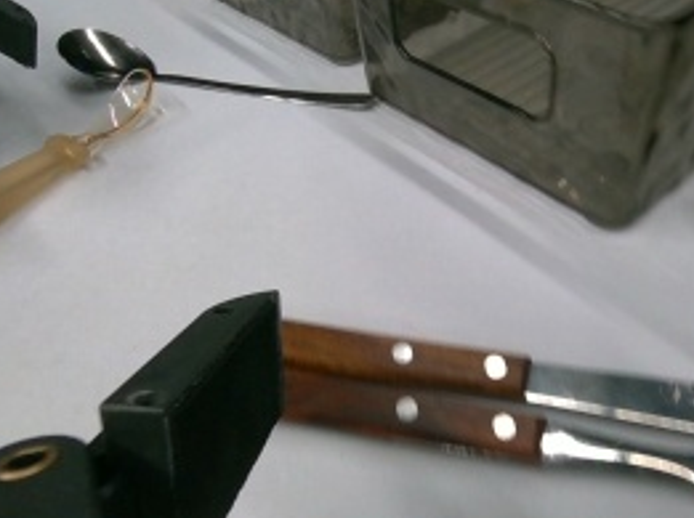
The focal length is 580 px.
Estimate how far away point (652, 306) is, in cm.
18.3
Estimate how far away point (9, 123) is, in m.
0.293
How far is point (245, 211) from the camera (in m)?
0.231
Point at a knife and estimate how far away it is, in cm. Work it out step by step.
Location: (331, 351)
Edges: (495, 396), (502, 354)
Size in pixels = sqrt((502 - 495)^2 + (396 - 354)^2) = 43 px
Physical size ≈ 1.2 cm
Depth = focal length * physical size / size in pixels = 580 * 1.2 / 43 = 16.2 cm
